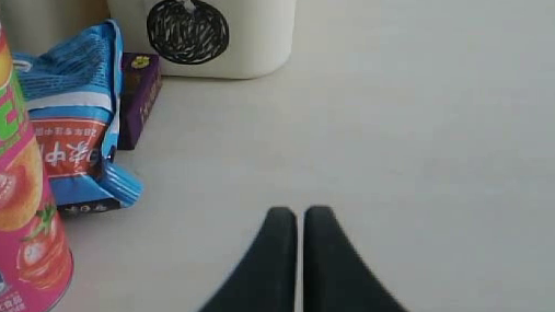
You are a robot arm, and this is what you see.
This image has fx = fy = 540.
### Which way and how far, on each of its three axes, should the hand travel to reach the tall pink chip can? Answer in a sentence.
Travel 0.133 meters to the left, 0.088 meters down and 0.110 meters forward.

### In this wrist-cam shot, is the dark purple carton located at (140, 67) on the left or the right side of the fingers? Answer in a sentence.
I'd say left.

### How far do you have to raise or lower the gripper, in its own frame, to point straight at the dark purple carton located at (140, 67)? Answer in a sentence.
The up/down move of the end effector in its own frame that lines it up with the dark purple carton located at (140, 67) is 0.054 meters down.

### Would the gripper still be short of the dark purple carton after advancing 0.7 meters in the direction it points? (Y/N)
N

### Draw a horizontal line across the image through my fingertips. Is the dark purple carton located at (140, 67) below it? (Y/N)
N.

